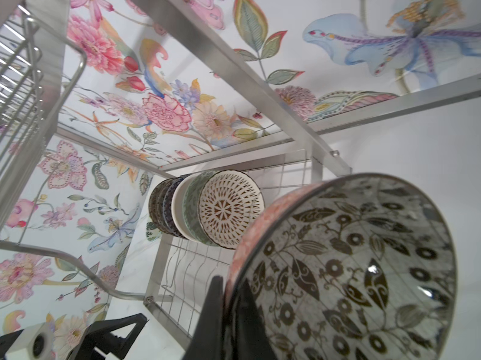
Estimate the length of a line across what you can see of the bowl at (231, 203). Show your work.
True size ≈ 10.5 cm
Opposite edges: (206, 234), (249, 176)
Size in pixels = √((249 - 206)² + (234 - 176)²) = 72 px
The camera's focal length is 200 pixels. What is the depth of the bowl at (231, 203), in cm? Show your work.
Distance = focal length · true size / size in pixels = 200 · 10.5 / 72 = 29.2 cm
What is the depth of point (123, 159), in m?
0.86
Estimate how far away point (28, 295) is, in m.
0.66
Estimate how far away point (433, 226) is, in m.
0.10
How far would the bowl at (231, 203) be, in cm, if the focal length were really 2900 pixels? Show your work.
Distance = focal length · true size / size in pixels = 2900 · 10.5 / 72 = 422.9 cm
